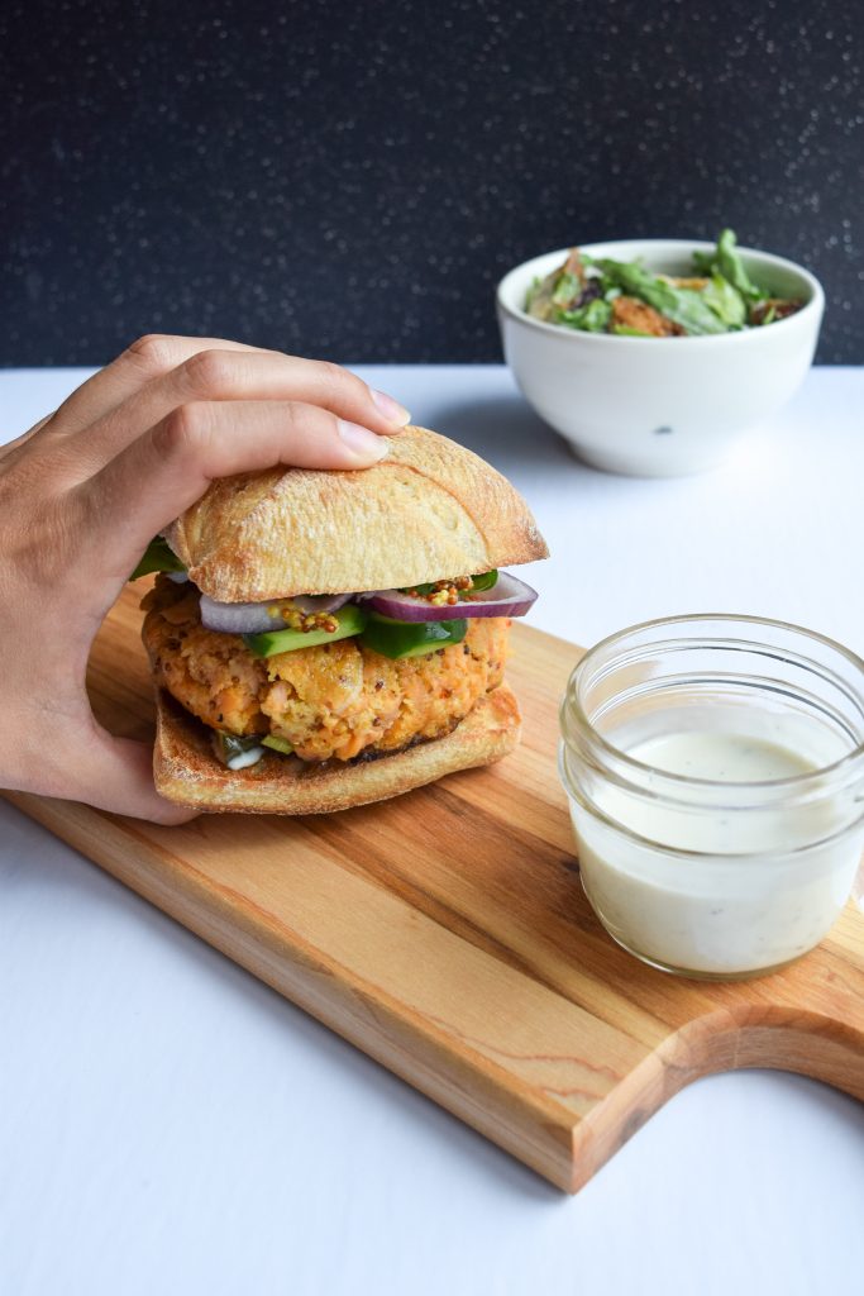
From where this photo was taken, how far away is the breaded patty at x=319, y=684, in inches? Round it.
about 21 in
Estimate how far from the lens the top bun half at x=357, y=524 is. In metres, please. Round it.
about 0.53 m
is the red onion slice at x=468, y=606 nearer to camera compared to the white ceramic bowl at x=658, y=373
yes
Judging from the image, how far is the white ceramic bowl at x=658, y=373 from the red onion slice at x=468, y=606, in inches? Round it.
about 8 in
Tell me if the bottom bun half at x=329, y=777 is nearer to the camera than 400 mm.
no
